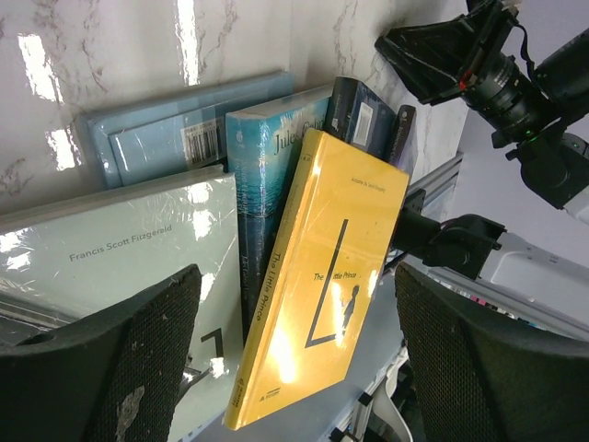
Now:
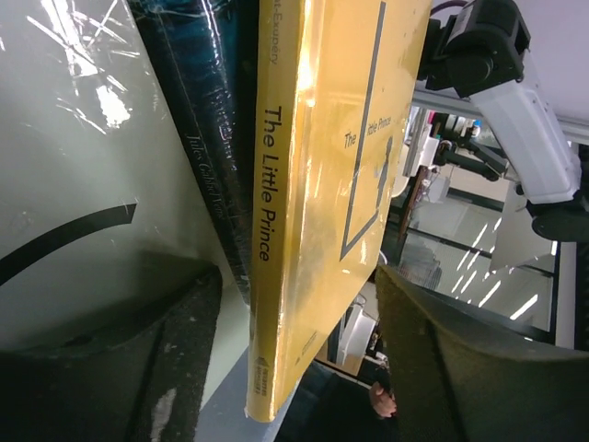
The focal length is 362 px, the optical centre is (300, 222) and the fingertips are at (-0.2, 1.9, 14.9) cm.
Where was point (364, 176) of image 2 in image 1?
[330, 301]
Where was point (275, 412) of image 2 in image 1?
[243, 423]
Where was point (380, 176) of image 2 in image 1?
[346, 307]
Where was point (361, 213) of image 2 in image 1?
[327, 324]
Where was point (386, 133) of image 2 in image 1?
[351, 282]
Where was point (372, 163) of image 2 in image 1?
[337, 296]
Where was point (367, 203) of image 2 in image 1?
[333, 320]
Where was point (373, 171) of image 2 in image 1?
[338, 301]
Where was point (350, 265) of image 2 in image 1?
[316, 357]
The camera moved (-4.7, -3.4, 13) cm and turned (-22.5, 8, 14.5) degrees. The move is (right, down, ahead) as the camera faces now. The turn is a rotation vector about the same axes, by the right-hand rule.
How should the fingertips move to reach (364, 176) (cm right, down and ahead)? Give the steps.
In image 1: (330, 301)
Lens distortion: small
With the camera's turn undone = (330, 301) rotated by (22.5, -8, -14.5) degrees = (280, 155)
Parallax in x = 280 - 364 = -84 px
Pixels from centre = 280 - 300 = -20 px
Depth = (focal length × move right - pixels from centre × move ahead) / parallax = (362 × (-4.7) - (-20) × 13) / (-84) = (-1701.4 - (-260)) / (-84) = -1441.4 / (-84) = 17.2 cm
Right of the camera = (x - centre x) × depth / focal length = (364 - 300) × 17.2 / 362 = 3.0 cm
Down from the camera = (y - centre y) × depth / focal length = (176 - 222) × 17.2 / 362 = -2.2 cm
From the fingertips = (right, down, depth) - fingertips = (3.0, -2.2, 17.2) - (-0.2, 1.9, 14.9) = (3.2, -4.1, 2.3) cm
Is that point where the fingertips would close? no
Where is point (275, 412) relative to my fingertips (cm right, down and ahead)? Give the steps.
In image 1: (243, 423)
Lens distortion: small
With the camera's turn undone = (243, 423) rotated by (22.5, -8, -14.5) degrees = (231, 280)
Parallax in y = 280 - 412 = -132 px
Pixels from centre = 280 - 222 = 58 px
Depth = (focal length × move down - pixels from centre × move ahead) / parallax = (362 × (-3.4) - 58 × 13) / (-132) = (-1230.8 - 754) / (-132) = -1984.8 / (-132) = 15.0 cm
Right of the camera = (x - centre x) × depth / focal length = (275 - 300) × 15.0 / 362 = -1.0 cm
Down from the camera = (y - centre y) × depth / focal length = (412 - 222) × 15.0 / 362 = 7.9 cm
From the fingertips = (right, down, depth) - fingertips = (-1.0, 7.9, 15.0) - (-0.2, 1.9, 14.9) = (-0.8, 6.0, 0.1) cm
Is that point where the fingertips would close? no
